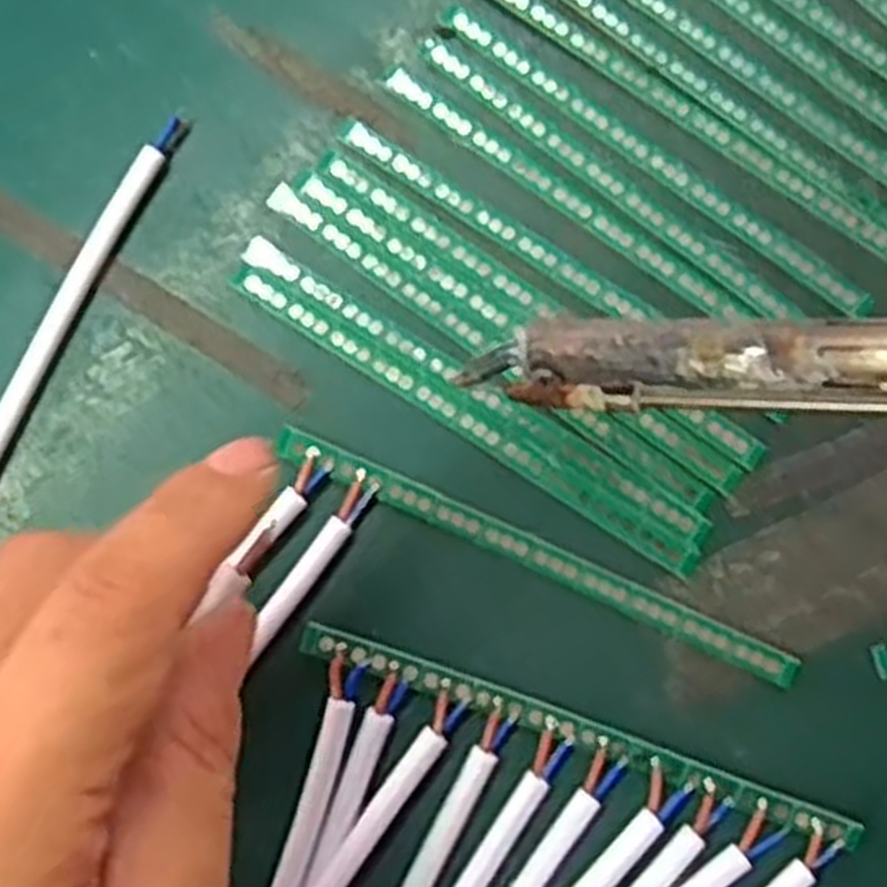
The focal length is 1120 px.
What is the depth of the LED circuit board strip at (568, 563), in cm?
27.1
